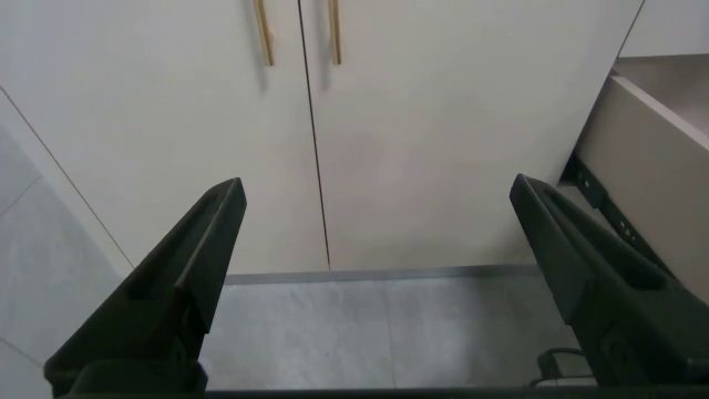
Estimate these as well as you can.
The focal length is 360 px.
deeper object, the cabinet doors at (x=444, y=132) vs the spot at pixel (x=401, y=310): The spot at pixel (x=401, y=310)
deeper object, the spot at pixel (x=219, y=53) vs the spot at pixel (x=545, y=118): The spot at pixel (x=545, y=118)
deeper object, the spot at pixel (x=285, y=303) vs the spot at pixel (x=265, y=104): The spot at pixel (x=285, y=303)
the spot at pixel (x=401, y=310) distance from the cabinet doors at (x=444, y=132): 40.8 centimetres
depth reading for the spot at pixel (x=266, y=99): 43.7 centimetres
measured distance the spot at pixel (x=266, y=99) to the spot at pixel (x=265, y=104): 0.8 centimetres
